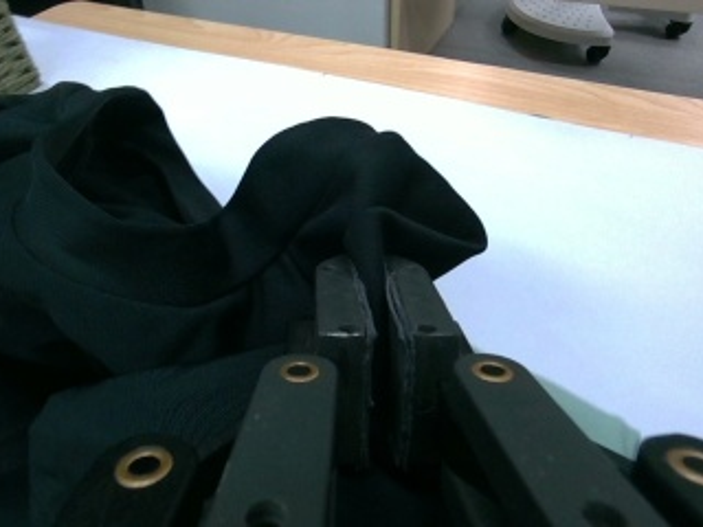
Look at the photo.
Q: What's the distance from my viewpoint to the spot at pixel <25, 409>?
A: 137 mm
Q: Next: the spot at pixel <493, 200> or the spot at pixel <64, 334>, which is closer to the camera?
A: the spot at pixel <64, 334>
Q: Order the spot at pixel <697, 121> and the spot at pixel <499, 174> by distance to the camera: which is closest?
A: the spot at pixel <499, 174>
